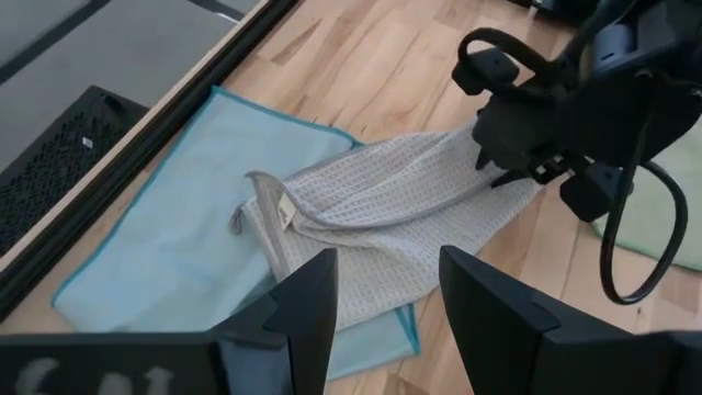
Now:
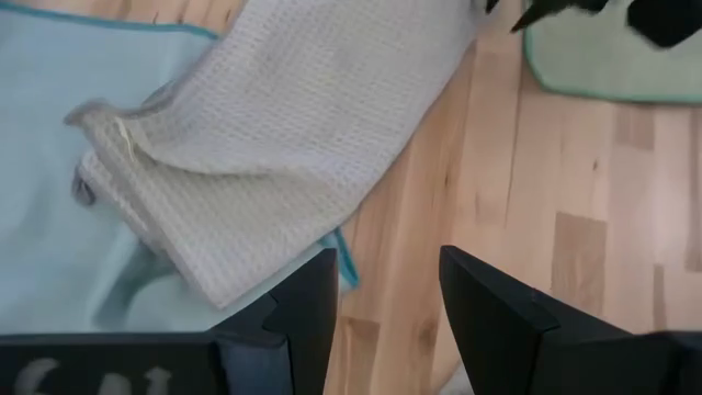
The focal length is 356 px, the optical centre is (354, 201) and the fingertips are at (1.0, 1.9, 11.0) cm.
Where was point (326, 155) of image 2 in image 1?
[417, 244]
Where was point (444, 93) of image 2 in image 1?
[514, 221]
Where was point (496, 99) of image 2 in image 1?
[557, 234]
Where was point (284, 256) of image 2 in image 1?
[369, 312]
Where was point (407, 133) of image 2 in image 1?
[480, 243]
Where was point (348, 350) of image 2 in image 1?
out of view
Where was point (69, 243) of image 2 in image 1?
[218, 257]
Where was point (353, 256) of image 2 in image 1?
[419, 328]
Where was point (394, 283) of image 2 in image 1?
[447, 362]
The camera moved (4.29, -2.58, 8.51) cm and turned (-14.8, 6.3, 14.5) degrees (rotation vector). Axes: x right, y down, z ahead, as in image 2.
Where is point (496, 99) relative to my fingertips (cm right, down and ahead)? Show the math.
Same point in image 1: (557, 234)
Lens distortion: small
Corrected for the turn = (557, 234) rotated by (14.8, -6.3, -14.5) degrees = (503, 97)
Parallax in x = 503 − 496 = 7 px, too small to triangulate
Estimated depth ≈ 31.3 cm
Right of the camera = (x − centre x) × depth / focal length = (496 − 354) × 31.3 / 356 = 12.5 cm
Down from the camera = (y − centre y) × depth / focal length = (99 − 201) × 31.3 / 356 = -9.0 cm
From the fingertips = (right, down, depth) − fingertips = (12.5, -9.0, 31.3) − (1.0, 1.9, 11.0) = (11.5, -10.9, 20.3) cm
Between the fingers? no
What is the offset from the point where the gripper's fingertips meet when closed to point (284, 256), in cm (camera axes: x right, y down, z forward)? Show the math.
Same point in image 1: (369, 312)
Lens distortion: small
Corrected for the turn = (369, 312) rotated by (14.8, -6.3, -14.5) degrees = (345, 215)
Parallax in x = 345 − 284 = 61 px
Pixels from centre = 345 − 354 = -9 px
Depth = (focal length × move right − pixels from centre × move ahead) / parallax = (356 × 4.29 − (-9) × 8.51) / 61 = (1527.24 − (-76.59)) / 61 = 1603.83 / 61 = 26.3 cm
Right of the camera = (x − centre x) × depth / focal length = (284 − 354) × 26.3 / 356 = -5.2 cm
Down from the camera = (y − centre y) × depth / focal length = (256 − 201) × 26.3 / 356 = 4.1 cm
From the fingertips = (right, down, depth) − fingertips = (-5.2, 4.1, 26.3) − (1.0, 1.9, 11.0) = (-6.2, 2.2, 15.3) cm
Between the fingers? no
